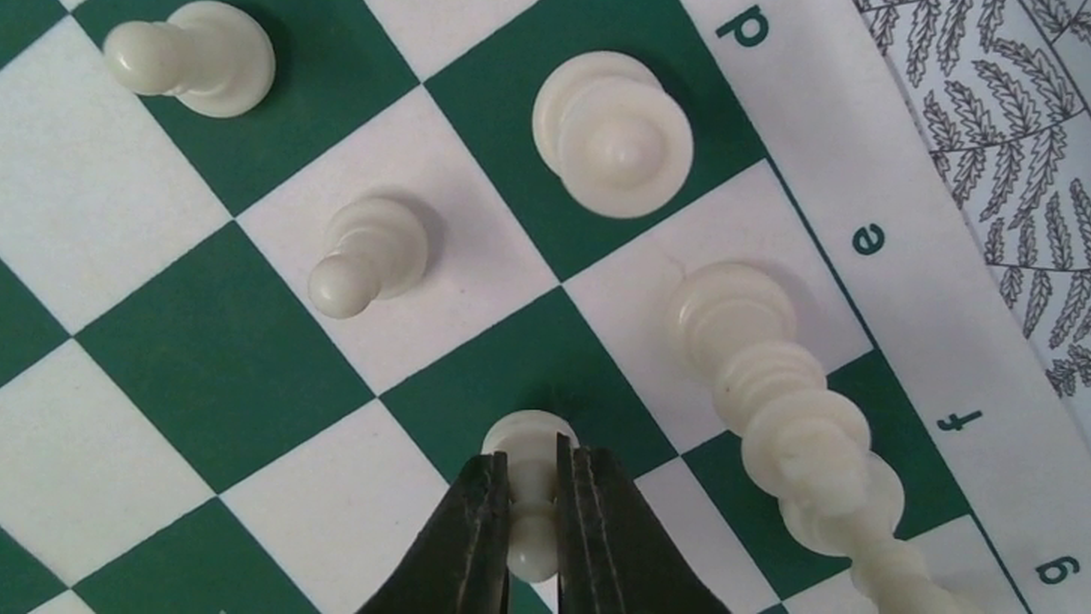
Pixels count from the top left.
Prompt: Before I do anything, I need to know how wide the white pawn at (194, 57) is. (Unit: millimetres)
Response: 22 mm.

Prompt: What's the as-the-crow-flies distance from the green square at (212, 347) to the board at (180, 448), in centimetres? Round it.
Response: 2 cm.

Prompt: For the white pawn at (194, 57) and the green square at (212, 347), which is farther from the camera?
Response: The green square.

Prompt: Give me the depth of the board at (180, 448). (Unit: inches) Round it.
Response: 4 in.

